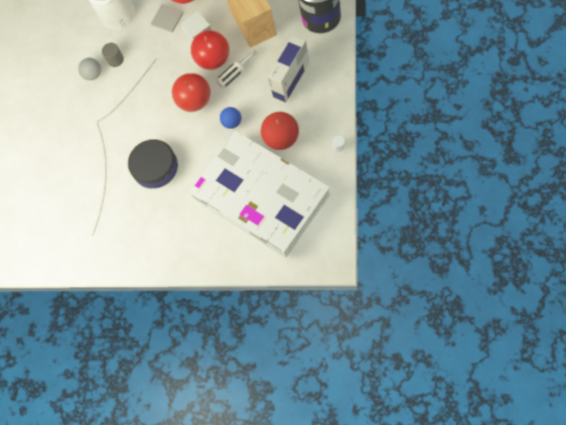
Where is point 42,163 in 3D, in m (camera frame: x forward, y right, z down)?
(1.519, -0.438, -0.089)

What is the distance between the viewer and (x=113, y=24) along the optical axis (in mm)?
1576

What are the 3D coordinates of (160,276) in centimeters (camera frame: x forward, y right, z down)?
(141.9, -20.8, 10.9)

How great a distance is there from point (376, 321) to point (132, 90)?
34.37 inches

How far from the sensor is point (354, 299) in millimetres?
2079

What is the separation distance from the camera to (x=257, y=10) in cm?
147.5

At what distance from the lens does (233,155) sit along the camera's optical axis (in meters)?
1.444

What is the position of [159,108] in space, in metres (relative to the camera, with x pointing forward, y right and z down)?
(1.530, -0.227, -0.191)

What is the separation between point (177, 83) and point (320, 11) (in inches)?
11.11

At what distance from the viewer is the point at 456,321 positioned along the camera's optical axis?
203.2cm

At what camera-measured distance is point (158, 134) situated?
1.512 meters

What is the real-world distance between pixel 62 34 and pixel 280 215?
0.587m

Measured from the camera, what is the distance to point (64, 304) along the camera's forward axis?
85.12 inches

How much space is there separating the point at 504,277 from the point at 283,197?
866 millimetres

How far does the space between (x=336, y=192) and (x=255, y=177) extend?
0.142 metres

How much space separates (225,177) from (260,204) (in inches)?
3.18

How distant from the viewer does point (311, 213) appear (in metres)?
1.401

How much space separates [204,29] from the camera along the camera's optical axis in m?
1.533
